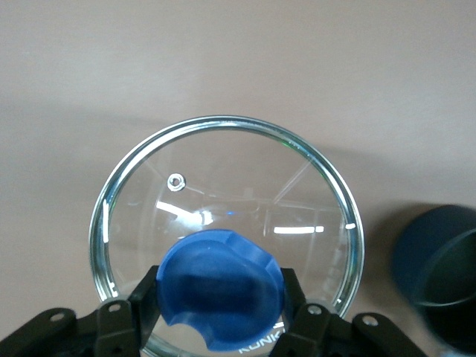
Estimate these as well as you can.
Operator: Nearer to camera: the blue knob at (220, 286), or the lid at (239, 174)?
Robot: The blue knob.
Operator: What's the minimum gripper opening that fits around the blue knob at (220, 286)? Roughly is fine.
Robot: Approximately 6 cm.
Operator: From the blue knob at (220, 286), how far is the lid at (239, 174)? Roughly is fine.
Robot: Approximately 23 cm.
